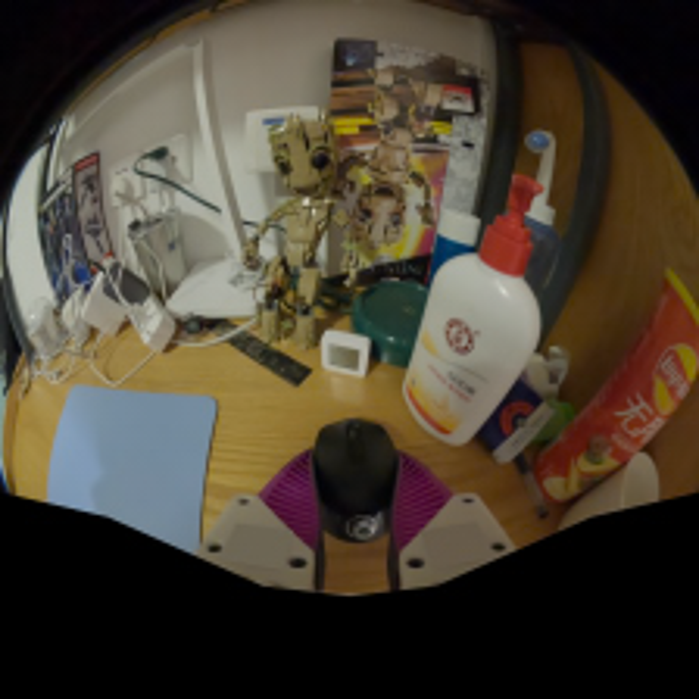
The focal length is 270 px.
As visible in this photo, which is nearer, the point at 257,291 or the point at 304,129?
the point at 304,129

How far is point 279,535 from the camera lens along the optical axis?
3.13 inches

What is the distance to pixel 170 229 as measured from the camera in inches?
11.13

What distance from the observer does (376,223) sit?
31.6 centimetres

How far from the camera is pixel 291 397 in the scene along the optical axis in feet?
0.809

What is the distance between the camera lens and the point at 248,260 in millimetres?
285

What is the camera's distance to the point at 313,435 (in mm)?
221

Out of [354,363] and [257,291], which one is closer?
[354,363]

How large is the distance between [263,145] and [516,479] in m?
0.442

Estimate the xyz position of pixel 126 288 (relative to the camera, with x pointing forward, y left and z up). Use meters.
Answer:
(0.241, 0.274, 0.073)

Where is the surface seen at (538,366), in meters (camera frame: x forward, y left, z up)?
(0.260, -0.217, -0.021)

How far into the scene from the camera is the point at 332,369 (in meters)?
0.272

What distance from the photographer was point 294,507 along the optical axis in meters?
0.100

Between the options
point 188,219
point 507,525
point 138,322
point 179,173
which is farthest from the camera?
point 188,219

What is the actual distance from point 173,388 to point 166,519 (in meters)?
0.141

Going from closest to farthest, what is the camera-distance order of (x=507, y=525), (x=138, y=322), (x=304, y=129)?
(x=507, y=525) → (x=304, y=129) → (x=138, y=322)

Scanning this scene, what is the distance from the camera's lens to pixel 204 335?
297 millimetres

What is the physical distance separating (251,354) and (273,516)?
214 mm

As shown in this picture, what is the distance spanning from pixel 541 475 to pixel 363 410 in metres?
0.179

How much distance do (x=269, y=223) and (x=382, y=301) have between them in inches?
6.18

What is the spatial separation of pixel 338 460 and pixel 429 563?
0.077 meters

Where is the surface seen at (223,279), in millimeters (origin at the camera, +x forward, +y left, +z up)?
(348, 179, 98)
